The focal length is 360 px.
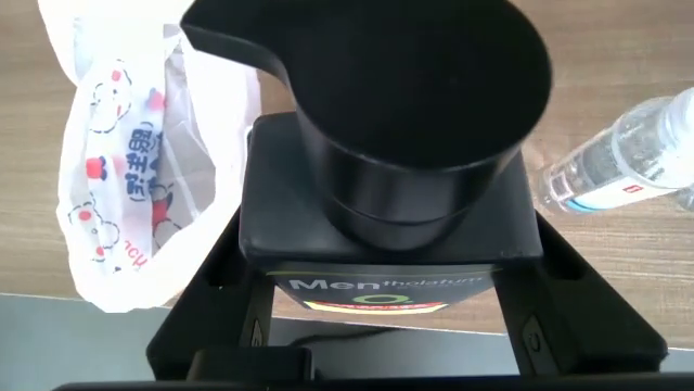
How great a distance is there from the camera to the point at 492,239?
75 mm

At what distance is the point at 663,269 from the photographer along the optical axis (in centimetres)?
33.5

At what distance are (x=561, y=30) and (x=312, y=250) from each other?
1.495 feet

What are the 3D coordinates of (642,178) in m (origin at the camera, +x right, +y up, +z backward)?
(0.176, 0.009, -0.208)

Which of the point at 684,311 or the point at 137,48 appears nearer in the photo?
the point at 684,311

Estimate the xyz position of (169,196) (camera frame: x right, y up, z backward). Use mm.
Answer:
(-222, -3, -443)

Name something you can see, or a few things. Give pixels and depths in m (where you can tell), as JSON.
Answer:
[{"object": "water bottle", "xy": [618, 158]}, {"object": "bag", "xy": [119, 186], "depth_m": 0.410}]

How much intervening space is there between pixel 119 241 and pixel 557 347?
0.428 meters

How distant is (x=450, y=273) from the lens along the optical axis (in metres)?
0.080

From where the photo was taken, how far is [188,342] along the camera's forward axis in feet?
0.229

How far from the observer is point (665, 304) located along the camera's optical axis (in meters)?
0.329

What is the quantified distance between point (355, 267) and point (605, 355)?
0.163ft

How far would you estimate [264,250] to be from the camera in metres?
0.073

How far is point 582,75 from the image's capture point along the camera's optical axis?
385 mm

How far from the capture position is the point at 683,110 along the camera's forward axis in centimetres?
18.1

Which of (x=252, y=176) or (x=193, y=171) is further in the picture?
(x=193, y=171)

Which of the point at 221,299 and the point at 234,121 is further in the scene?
the point at 234,121

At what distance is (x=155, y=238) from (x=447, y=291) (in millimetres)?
424
